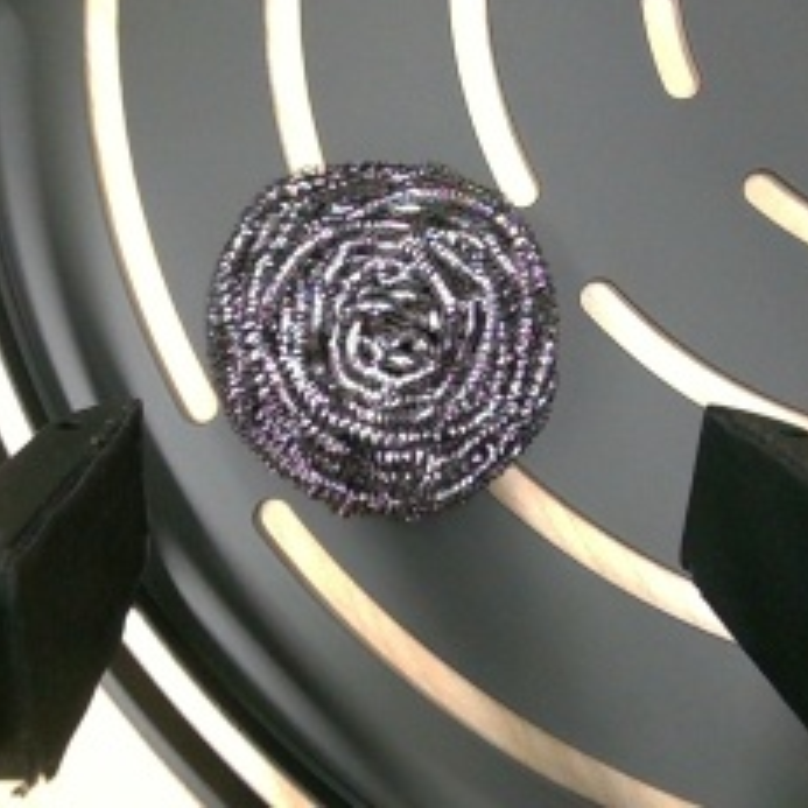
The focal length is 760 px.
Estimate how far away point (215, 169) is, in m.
0.164
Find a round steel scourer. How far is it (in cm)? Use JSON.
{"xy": [383, 295], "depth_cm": 12.3}
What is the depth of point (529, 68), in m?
0.162
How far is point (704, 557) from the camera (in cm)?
9.4
